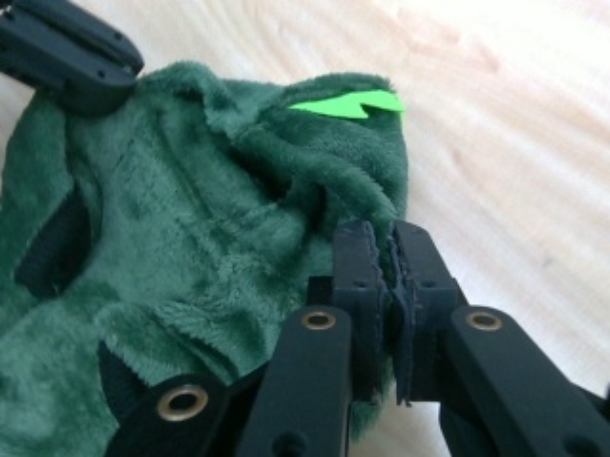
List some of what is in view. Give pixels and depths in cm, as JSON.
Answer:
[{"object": "neon tag", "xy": [349, 105], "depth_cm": 12.8}]

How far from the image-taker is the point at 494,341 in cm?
6.3

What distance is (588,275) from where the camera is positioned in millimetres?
144

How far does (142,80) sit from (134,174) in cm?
3.8

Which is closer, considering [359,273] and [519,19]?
[359,273]

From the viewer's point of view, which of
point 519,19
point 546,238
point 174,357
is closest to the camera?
point 174,357

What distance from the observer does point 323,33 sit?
21.4 centimetres

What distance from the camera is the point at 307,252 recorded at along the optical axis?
122 mm

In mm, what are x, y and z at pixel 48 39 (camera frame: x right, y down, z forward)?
(-82, -61, 140)

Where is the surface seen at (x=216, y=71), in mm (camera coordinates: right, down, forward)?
(-45, -80, 215)

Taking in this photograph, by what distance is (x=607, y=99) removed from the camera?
17.0cm

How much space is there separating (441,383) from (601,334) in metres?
0.10

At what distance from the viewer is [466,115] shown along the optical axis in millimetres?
180

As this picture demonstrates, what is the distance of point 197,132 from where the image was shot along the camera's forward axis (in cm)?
15.0

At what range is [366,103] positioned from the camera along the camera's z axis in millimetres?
130

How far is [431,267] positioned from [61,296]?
5.05 inches

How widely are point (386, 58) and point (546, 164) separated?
0.09 metres

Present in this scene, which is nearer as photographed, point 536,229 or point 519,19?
point 536,229
